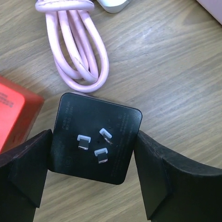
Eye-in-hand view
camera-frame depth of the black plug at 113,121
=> Maybe 125 mm.
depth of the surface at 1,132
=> Maybe 117 mm.
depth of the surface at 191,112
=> Maybe 195 mm.
